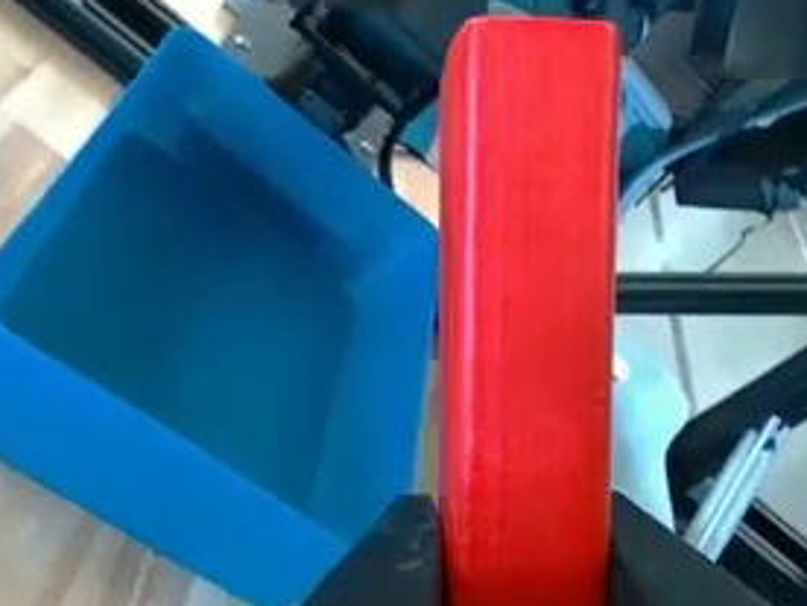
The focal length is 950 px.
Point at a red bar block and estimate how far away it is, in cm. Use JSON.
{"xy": [530, 68], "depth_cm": 8.5}
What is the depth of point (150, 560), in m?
0.370
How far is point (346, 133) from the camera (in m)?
0.559
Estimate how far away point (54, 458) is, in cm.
34.0
